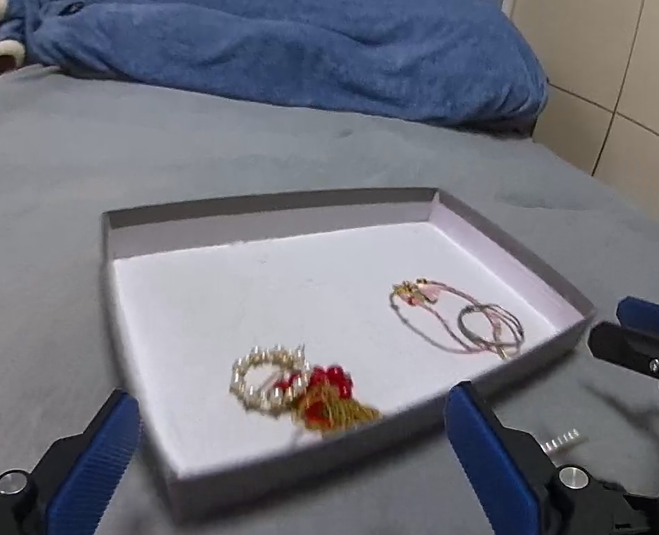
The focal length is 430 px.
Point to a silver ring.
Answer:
(478, 320)

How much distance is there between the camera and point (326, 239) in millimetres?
336

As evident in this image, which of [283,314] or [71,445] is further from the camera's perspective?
[283,314]

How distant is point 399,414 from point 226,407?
80 mm

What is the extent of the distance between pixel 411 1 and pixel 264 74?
52.2 cm

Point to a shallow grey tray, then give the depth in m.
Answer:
(142, 306), 0.228 m

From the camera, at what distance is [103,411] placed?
3.68 inches

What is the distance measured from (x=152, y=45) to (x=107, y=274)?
31.07 inches

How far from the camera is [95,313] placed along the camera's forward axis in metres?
0.22

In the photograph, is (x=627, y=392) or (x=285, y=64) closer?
(x=627, y=392)

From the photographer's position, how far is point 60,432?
14.9cm

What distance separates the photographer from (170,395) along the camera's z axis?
182 mm

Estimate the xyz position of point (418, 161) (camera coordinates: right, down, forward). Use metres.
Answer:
(0.132, -0.155, 0.607)

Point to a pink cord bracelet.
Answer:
(423,310)

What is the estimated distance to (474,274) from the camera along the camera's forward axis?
0.34 m

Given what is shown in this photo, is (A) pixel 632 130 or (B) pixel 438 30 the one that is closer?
(B) pixel 438 30

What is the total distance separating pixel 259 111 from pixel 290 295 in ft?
1.78

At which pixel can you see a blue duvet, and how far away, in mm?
(280,36), 847 mm

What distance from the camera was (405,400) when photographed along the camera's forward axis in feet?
0.69

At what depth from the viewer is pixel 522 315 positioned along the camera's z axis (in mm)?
303

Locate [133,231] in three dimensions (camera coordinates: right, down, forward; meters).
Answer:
(-0.128, -0.024, 0.258)
